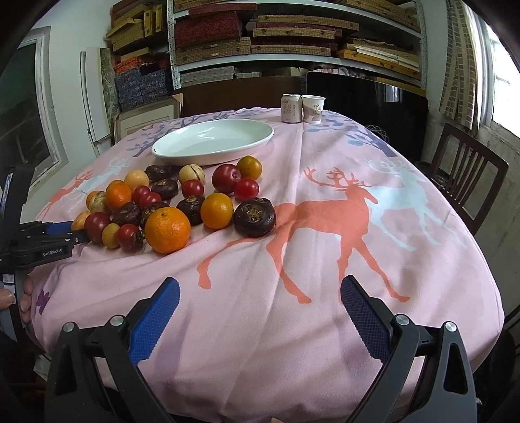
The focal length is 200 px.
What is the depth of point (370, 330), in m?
0.069
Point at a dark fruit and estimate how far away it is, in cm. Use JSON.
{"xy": [255, 216], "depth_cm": 19.6}
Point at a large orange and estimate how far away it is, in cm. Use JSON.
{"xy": [166, 228], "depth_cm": 16.7}
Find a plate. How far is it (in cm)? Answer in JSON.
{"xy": [226, 140], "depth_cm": 42.5}
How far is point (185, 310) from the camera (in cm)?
12.9
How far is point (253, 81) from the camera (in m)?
1.101
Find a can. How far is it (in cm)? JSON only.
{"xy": [291, 102], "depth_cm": 51.0}
